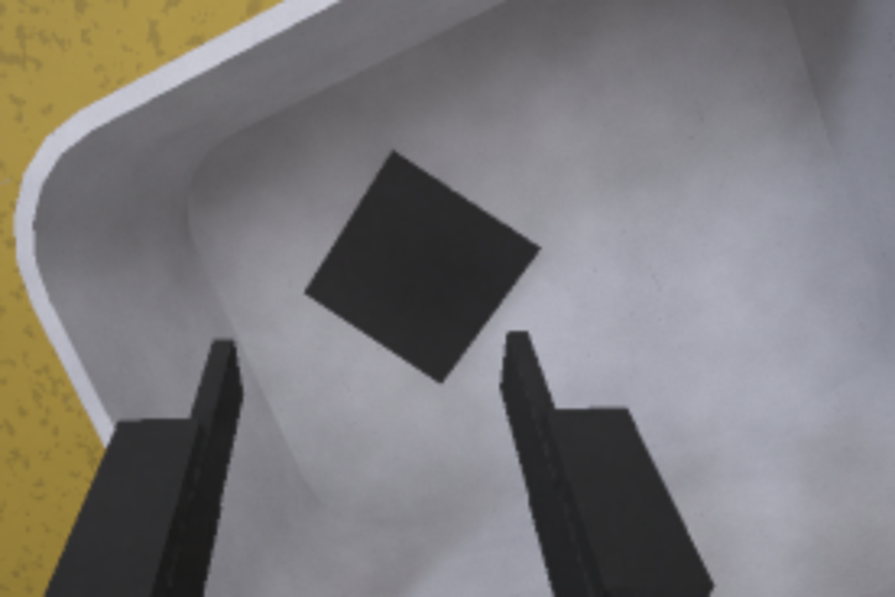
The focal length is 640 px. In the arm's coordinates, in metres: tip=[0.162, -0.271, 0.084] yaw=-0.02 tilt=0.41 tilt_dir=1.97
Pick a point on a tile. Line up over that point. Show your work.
Tile: pixel (419, 267)
Where the gripper would land: (410, 283)
Error right in the image ≈ 0.003 m
Error up in the image ≈ 0.006 m
Image right, in the arm's axes = (cos(yaw), sin(yaw)) = (cos(-0.02), sin(-0.02)) = (1.000, -0.020)
Image up, in the arm's axes = (-sin(yaw), cos(yaw)) = (0.020, 1.000)
Move = error right × image right + error up × image up = 0.003 × (1.000, -0.020) + 0.006 × (0.020, 1.000) = (0.003, 0.006) m
Target = tip + move = (0.162, -0.271) + (0.003, 0.006) = (0.165, -0.265) m
Distance to move = √(0.003² + 0.006²) = 0.007 m
Lined up already (within 0.02 m)? 0.007 < 0.02, so yes
